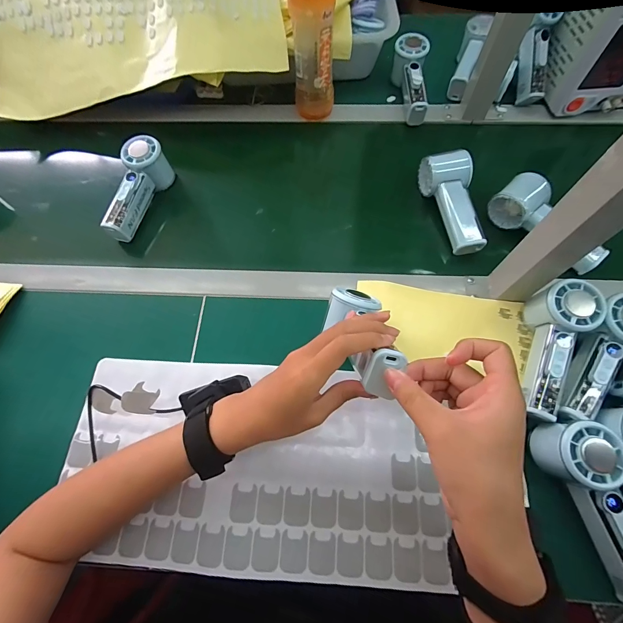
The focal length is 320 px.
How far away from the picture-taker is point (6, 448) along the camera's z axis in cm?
39.2

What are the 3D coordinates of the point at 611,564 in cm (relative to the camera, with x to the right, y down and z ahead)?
(27.3, 23.1, 29.2)

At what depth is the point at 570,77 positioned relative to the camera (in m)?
0.490

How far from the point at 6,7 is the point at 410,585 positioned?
991 millimetres

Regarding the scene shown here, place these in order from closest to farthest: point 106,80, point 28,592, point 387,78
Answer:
1. point 28,592
2. point 106,80
3. point 387,78

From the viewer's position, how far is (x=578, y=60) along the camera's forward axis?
0.474 meters

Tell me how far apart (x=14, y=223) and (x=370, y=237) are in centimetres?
95.6

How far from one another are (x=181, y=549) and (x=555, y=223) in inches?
18.73

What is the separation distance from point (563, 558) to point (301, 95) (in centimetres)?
68.5

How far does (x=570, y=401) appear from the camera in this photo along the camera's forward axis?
13.03 inches

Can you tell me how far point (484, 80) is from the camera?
48.6cm

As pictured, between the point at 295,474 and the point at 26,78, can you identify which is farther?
the point at 26,78

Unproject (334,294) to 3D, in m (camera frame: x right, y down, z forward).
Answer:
(0.026, -0.019, 0.359)

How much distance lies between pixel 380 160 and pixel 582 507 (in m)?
0.992

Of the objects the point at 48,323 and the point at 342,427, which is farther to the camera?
the point at 48,323

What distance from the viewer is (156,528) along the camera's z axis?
31.7 centimetres

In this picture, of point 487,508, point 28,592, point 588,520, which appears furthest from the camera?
point 588,520

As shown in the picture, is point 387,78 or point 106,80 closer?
point 106,80

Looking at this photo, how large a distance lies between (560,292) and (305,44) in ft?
1.519

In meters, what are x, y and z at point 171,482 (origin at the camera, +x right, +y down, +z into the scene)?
(-0.125, 0.154, 0.288)

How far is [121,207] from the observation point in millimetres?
451

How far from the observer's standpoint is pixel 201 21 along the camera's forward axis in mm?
490

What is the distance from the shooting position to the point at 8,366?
1.373 feet
